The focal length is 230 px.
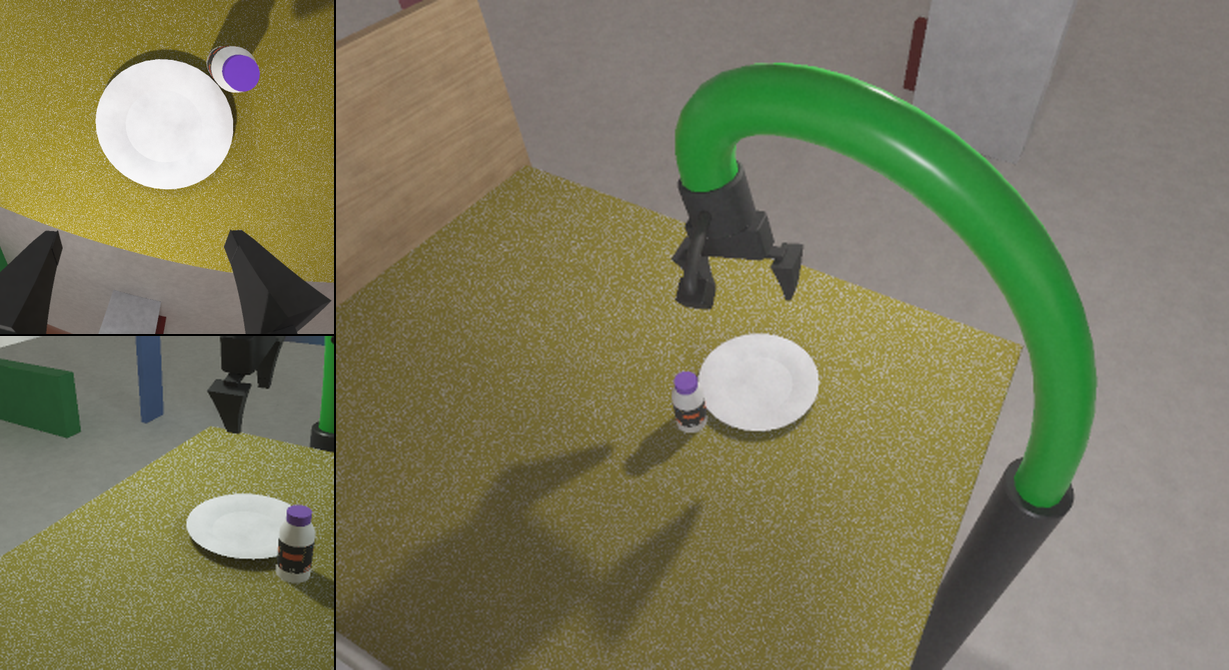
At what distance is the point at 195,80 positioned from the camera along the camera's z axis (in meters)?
0.26

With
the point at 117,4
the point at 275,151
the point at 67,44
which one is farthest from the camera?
the point at 275,151

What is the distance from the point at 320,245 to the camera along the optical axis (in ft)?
1.26

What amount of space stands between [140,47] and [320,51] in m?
0.23

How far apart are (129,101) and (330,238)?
1.471 feet

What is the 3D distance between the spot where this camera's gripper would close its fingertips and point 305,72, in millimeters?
273

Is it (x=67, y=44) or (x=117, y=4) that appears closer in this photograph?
(x=117, y=4)

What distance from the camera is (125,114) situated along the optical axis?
11.41 inches

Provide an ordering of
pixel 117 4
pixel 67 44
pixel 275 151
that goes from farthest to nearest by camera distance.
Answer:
1. pixel 275 151
2. pixel 67 44
3. pixel 117 4

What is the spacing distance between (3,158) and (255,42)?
1.448 feet

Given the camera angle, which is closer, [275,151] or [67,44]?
[67,44]

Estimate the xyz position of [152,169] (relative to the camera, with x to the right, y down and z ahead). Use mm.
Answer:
(-21, 3, 323)

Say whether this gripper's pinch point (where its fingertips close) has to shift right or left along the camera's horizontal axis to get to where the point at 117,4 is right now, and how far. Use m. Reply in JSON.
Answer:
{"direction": "left", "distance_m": 0.040}

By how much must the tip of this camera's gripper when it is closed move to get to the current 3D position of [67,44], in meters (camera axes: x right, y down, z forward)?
(-0.111, -0.204, 0.119)

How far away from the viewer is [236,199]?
346 mm

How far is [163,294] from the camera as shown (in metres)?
2.00

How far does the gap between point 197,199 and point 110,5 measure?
0.29 meters

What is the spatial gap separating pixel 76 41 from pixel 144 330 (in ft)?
7.42

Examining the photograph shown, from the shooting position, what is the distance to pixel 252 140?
29.7 cm

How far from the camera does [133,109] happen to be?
28.7 centimetres

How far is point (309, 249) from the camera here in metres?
0.39

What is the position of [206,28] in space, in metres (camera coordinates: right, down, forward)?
(0.051, -0.158, 0.233)

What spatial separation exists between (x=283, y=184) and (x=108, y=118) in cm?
27.1

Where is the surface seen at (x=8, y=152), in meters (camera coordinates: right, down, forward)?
(-0.280, -0.026, 0.344)

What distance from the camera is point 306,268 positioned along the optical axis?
0.42 m
